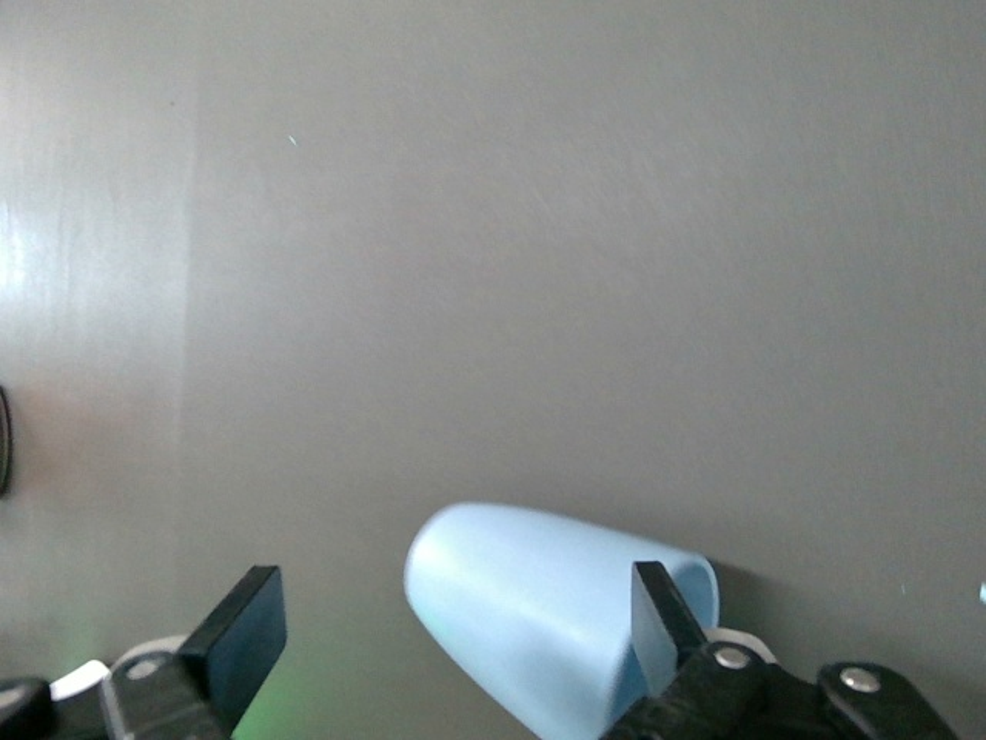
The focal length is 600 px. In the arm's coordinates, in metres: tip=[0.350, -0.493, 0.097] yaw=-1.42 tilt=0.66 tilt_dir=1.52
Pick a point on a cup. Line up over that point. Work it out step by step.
Cup: pixel (524, 617)
Spot straight below the gripper: (537, 569)
Error right in the image: about 0.001 m
Error up in the image: about -0.012 m
Image right, in the arm's axes = (cos(yaw), sin(yaw)) = (cos(-1.42), sin(-1.42)) = (0.150, -0.989)
Image up, in the arm's axes = (-sin(yaw), cos(yaw)) = (0.989, 0.150)
Move = error right * image right + error up * image up = 0.001 * (0.150, -0.989) + (-0.012) * (0.989, 0.150) = (-0.012, -0.003) m
New position = tip + move = (0.350, -0.493) + (-0.012, -0.003) = (0.338, -0.496) m
Distance to move = sqrt((-0.012)^2 + (-0.003)^2) = 0.012 m
Already lined up (within 0.02 m)? 0.012 < 0.02, so yes
